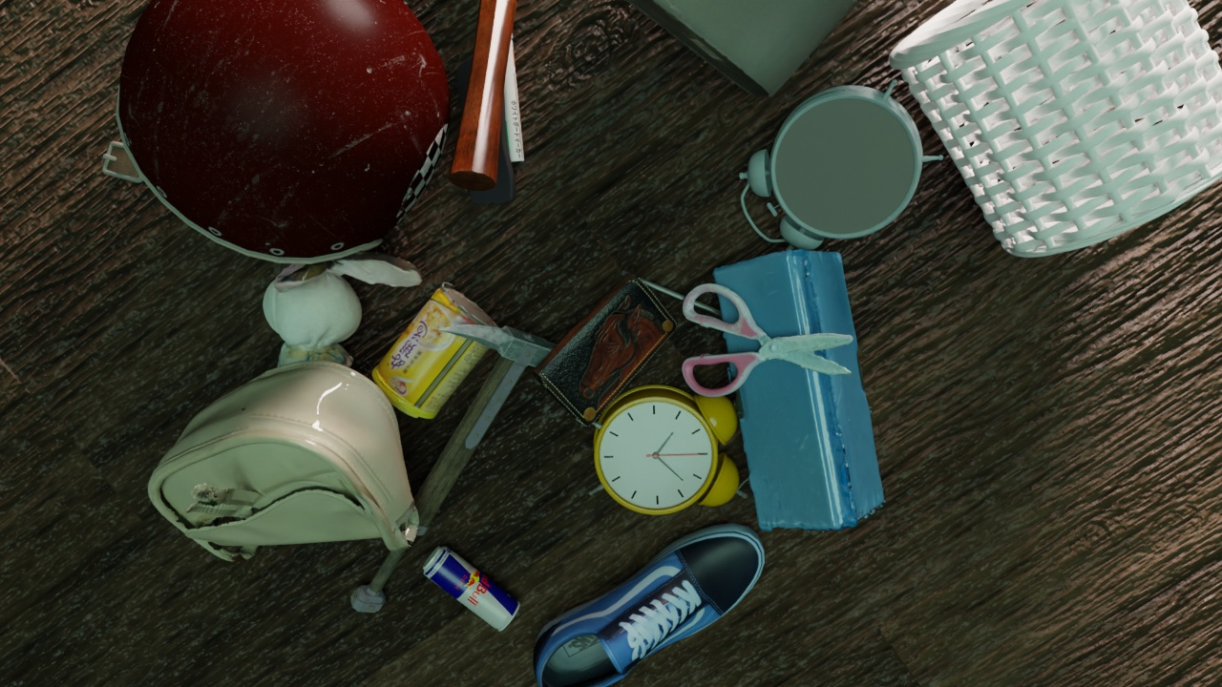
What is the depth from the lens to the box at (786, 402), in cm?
75.9
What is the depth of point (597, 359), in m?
0.748
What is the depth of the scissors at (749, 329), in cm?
71.2
